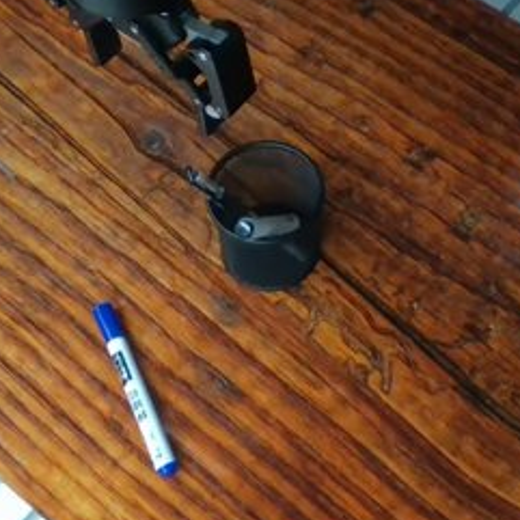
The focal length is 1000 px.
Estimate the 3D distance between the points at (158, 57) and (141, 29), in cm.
1.9
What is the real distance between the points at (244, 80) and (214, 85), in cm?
2.5
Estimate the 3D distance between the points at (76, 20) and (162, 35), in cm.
9.0
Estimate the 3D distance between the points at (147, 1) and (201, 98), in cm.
7.8
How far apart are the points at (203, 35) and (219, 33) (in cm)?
0.8
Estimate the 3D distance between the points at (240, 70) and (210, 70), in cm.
2.4
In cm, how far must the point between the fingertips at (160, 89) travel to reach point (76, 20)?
6.8
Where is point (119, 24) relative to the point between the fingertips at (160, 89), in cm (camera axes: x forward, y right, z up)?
-6.2, -1.2, 3.2
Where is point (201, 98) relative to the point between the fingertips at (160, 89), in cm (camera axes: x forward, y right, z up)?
-6.3, 3.6, -1.1
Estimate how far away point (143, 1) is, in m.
0.520
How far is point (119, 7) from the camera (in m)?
0.520
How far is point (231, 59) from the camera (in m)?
0.557
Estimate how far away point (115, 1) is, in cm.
51.6
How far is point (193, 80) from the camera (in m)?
0.578
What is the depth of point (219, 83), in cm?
55.3
